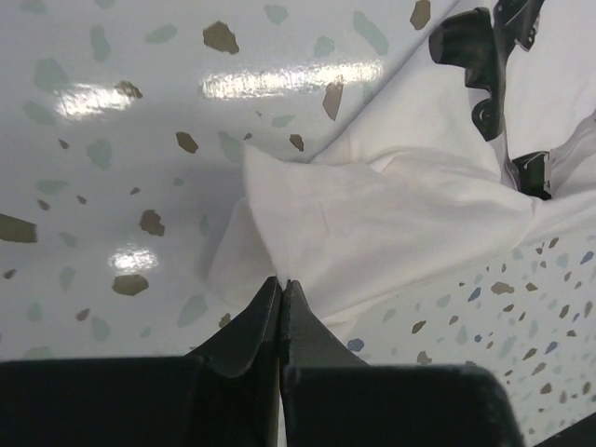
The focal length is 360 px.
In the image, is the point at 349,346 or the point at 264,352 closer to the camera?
the point at 264,352

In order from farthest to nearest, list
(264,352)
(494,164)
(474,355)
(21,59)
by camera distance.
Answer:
1. (474,355)
2. (494,164)
3. (21,59)
4. (264,352)

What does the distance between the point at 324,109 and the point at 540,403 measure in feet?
1.375

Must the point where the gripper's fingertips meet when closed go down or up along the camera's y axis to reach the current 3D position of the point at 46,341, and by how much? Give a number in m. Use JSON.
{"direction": "down", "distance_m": 0.040}

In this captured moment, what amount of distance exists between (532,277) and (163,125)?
345 millimetres

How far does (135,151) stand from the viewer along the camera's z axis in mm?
194

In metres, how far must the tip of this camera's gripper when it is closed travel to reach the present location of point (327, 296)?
0.070

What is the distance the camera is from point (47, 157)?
18.0cm

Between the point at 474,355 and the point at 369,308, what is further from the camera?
the point at 474,355

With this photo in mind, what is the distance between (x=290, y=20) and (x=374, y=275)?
15.6 cm

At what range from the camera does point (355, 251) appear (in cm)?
22.2

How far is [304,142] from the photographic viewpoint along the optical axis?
8.92 inches

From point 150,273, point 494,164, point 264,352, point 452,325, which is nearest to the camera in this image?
point 264,352

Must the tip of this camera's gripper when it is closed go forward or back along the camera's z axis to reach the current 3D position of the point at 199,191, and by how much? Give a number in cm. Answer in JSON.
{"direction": "forward", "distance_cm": 6.3}

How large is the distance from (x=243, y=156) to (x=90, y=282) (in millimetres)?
112

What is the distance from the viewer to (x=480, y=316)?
331 millimetres

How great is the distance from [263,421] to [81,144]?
6.93 inches

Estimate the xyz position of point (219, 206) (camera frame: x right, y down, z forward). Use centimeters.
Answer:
(-5.1, -1.2, 21.8)

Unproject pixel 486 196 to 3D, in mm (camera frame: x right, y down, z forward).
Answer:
(130, -22, 257)

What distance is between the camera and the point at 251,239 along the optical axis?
0.208m

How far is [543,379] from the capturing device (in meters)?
0.398

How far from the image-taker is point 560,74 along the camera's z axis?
27.4 centimetres

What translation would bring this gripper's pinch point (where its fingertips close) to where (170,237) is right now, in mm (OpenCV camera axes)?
(-70, -18, 64)

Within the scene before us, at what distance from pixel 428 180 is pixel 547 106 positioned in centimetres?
12.4

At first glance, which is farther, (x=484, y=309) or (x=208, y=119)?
(x=484, y=309)

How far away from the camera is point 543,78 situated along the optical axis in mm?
270

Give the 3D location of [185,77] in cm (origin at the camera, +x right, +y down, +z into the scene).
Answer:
(-6.3, -8.0, 19.3)
